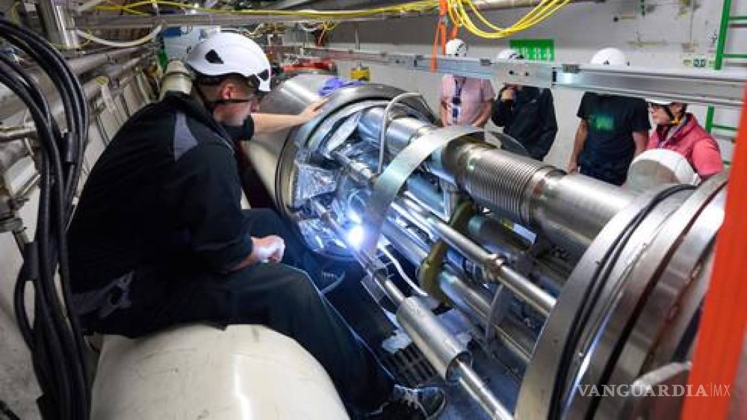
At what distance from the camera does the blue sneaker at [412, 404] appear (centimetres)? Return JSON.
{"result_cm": 201.9}
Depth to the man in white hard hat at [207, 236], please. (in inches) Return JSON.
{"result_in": 67.2}
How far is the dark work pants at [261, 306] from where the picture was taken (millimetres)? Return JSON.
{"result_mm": 1754}
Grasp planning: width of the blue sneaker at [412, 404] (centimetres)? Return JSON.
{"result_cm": 11.5}
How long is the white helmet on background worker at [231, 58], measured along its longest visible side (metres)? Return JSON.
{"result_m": 0.283}
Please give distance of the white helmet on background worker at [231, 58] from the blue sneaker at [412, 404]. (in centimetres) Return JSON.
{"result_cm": 138.0}
